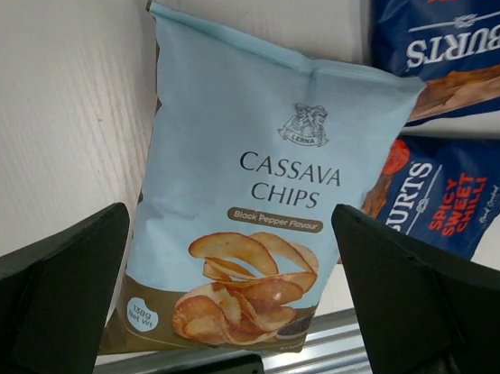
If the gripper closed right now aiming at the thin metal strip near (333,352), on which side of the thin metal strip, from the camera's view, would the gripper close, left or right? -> left
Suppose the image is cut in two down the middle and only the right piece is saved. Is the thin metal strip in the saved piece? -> yes
